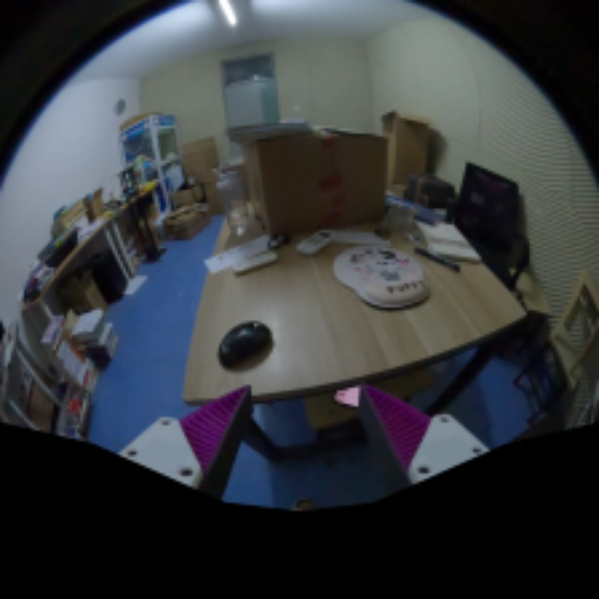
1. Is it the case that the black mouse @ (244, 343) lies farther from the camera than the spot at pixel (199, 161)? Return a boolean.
false
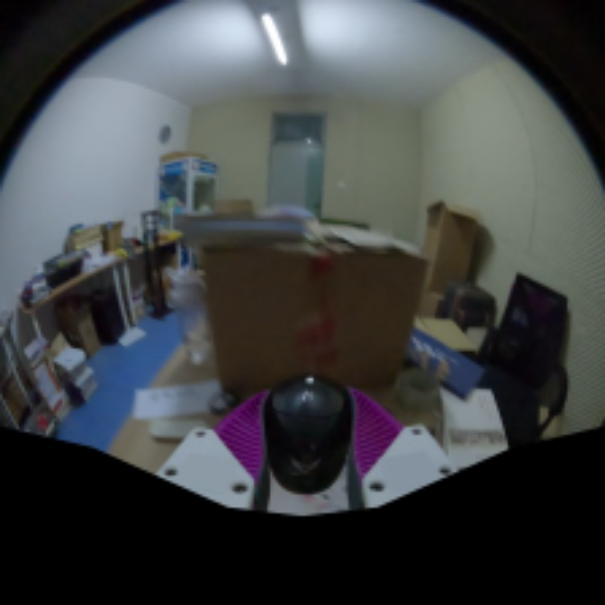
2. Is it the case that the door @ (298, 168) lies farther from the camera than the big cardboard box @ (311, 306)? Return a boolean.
true
